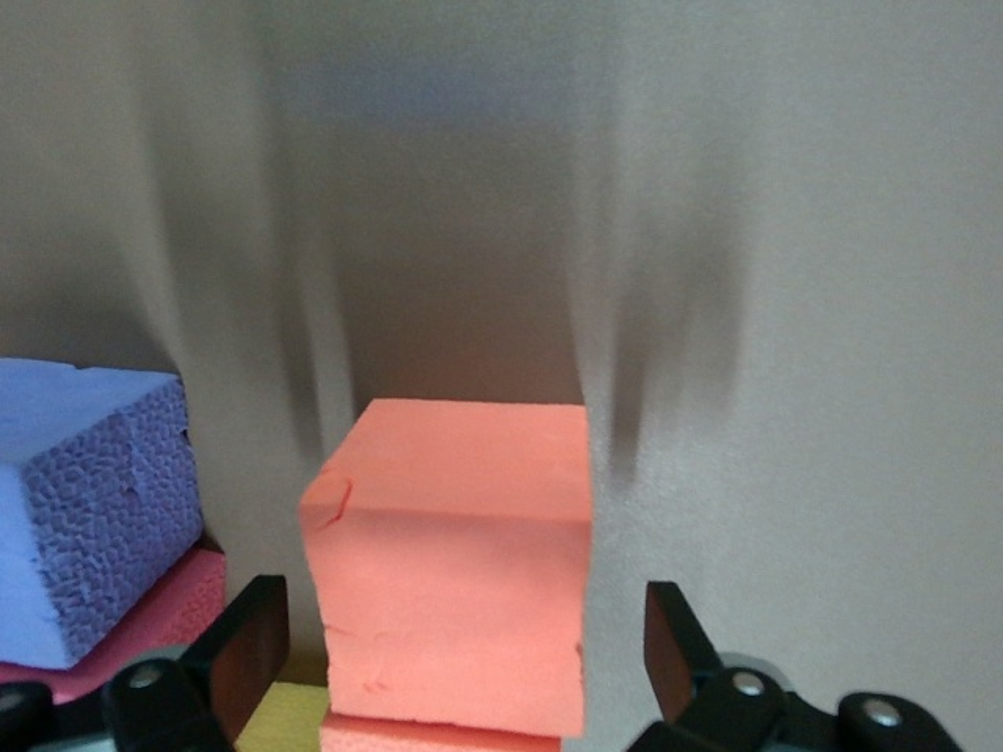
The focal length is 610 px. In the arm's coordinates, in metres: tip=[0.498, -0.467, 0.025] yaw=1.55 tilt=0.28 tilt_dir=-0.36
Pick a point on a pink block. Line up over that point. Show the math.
Pink block: at (447, 516)
Going straight down, the gripper lands at: (468, 612)
Gap right in the picture ≈ 0.003 m
Gap up in the picture ≈ 0.049 m
Picture right, in the arm's axes = (cos(yaw), sin(yaw)) = (cos(1.55), sin(1.55)) = (0.021, 1.000)
Picture up, in the arm's axes = (-sin(yaw), cos(yaw)) = (-1.000, 0.021)
Move = gap right × picture right + gap up × picture up = 0.003 × (0.021, 1.000) + 0.049 × (-1.000, 0.021) = (-0.049, 0.004) m
Goal = tip + move = (0.498, -0.467) + (-0.049, 0.004) = (0.449, -0.463) m
Length of the move = √((-0.049)² + 0.004²) = 0.049 m
Lined up to begin with (within 0.02 m)? 0.049 ≥ 0.02, so no
